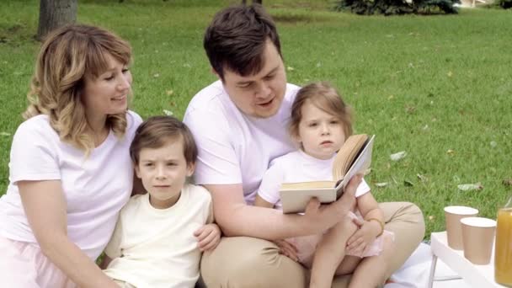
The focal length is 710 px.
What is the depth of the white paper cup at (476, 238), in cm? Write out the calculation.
Endpoints: (478, 216), (478, 265)
Physical size ≈ 16.6 cm
Size in pixels = 265 - 216 = 49 px
Distance = focal length · physical size / size in pixels = 710 · 16.6 / 49 = 240.5 cm
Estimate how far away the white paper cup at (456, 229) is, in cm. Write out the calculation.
Endpoints: (460, 205), (460, 250)
Physical size ≈ 16.4 cm
Size in pixels = 250 - 205 = 45 px
Distance = focal length · physical size / size in pixels = 710 · 16.4 / 45 = 258.8 cm
